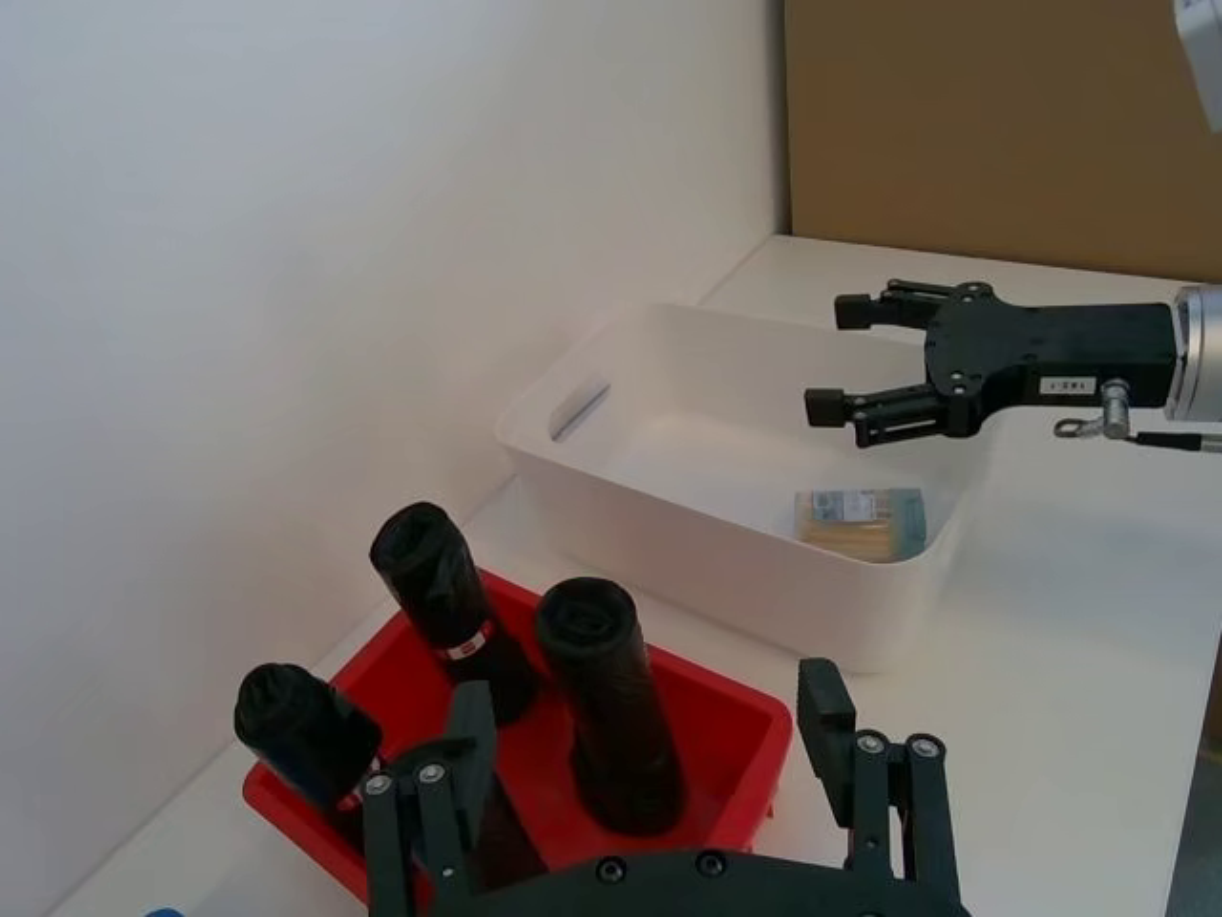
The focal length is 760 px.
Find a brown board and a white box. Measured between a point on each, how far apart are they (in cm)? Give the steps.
Brown board: pixel (1024, 128), depth ≈ 71.7 cm
White box: pixel (663, 447), depth ≈ 64.1 cm
Offset in the image plane ≈ 46.7 cm
Depth offset = 71.7 - 64.1 = 7.6 cm
Straight-line distance = √(offset in the image plane² + depth offset²) = √(46.7² + 7.6²) = 47.3 cm
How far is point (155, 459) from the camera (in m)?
0.412
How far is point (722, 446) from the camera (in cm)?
62.9
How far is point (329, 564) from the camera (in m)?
0.526
